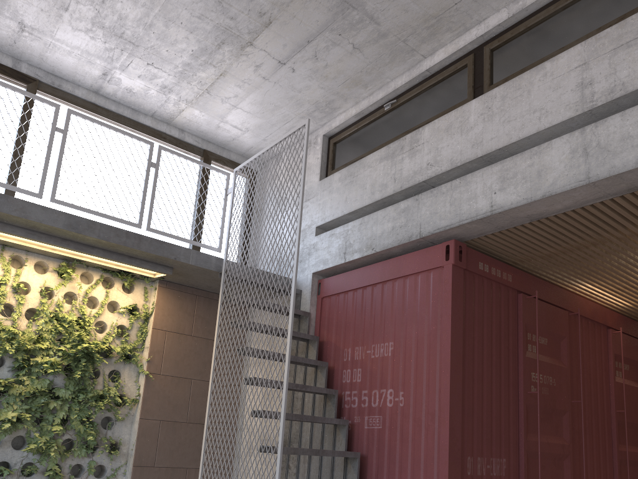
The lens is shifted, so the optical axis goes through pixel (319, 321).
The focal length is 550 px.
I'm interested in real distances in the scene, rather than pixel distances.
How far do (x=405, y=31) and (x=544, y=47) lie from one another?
4.22 feet

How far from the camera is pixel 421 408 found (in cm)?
471

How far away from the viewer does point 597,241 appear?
4.78 metres

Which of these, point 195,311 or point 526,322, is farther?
point 195,311

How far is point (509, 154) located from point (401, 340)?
183cm

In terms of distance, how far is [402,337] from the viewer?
5.06 metres

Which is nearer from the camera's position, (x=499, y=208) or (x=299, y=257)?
(x=499, y=208)

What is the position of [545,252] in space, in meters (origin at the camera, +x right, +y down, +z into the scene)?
(2.11, -0.64, 5.09)

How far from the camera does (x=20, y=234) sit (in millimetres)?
4938

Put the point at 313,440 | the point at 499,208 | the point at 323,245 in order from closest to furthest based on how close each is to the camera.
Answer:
the point at 499,208 < the point at 313,440 < the point at 323,245

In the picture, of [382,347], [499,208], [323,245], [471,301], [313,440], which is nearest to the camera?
[499,208]

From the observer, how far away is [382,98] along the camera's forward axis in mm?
5808

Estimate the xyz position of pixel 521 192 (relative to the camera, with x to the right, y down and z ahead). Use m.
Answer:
(1.55, -0.99, 4.19)

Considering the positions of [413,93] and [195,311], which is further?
[195,311]

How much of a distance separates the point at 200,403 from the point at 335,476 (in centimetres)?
200

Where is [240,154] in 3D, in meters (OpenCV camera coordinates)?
(-1.06, -2.27, 7.42)

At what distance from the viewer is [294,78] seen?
5800 millimetres

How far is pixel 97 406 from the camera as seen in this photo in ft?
18.8

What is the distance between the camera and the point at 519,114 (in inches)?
171

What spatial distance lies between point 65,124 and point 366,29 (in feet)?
9.54

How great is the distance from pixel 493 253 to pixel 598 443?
2.56m

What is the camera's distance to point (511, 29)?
470 centimetres

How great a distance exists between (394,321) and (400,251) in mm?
698
